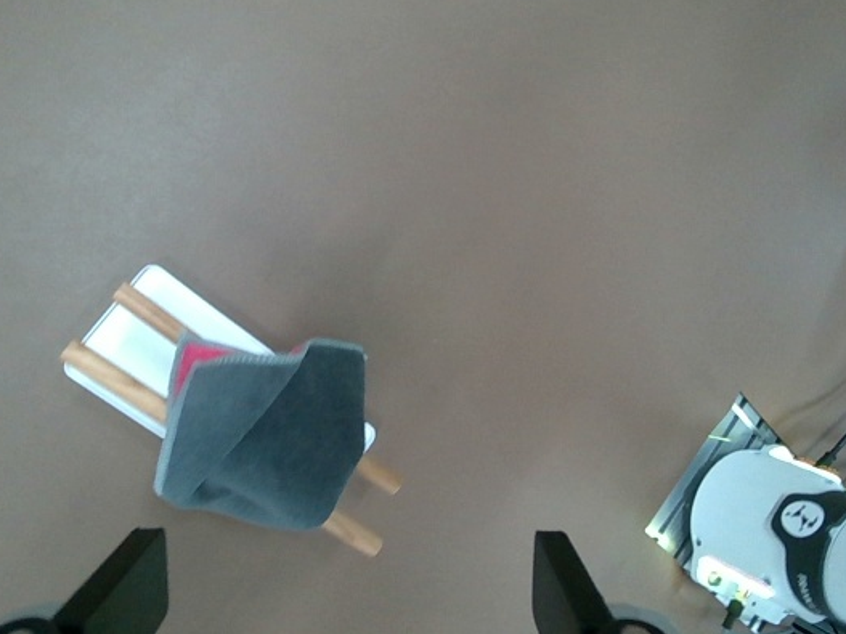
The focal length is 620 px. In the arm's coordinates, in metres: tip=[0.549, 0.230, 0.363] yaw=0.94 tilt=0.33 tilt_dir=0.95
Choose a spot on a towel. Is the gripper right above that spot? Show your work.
Towel: at (268, 438)
Going straight down, the gripper lands at: (258, 383)
Gap right in the image ~ 0.007 m
Gap up in the image ~ -0.040 m
Image right, in the arm's axes = (cos(yaw), sin(yaw)) = (cos(0.94), sin(0.94)) = (0.590, 0.808)
Image up, in the arm's axes = (-sin(yaw), cos(yaw)) = (-0.808, 0.590)
Move = gap right * image right + gap up * image up = 0.007 * (0.590, 0.808) + (-0.040) * (-0.808, 0.590) = (0.036, -0.018) m
New position = tip + move = (0.549, 0.230) + (0.036, -0.018) = (0.585, 0.212) m
Distance to move = sqrt(0.036**2 + (-0.018)**2) = 0.040 m
Lined up (within 0.02 m)? 0.040 >= 0.02, so no
